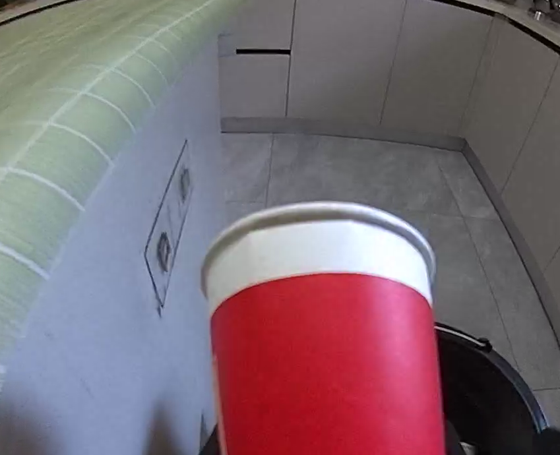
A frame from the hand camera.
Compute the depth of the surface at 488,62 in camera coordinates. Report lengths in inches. Approximately 60.4 inches.
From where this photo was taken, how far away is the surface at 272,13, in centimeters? Approximately 150.2 centimeters.
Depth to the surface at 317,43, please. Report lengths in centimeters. Approximately 159.8 centimeters.
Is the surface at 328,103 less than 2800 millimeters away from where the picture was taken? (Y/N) Y.
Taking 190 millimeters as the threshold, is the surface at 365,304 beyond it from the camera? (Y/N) N.
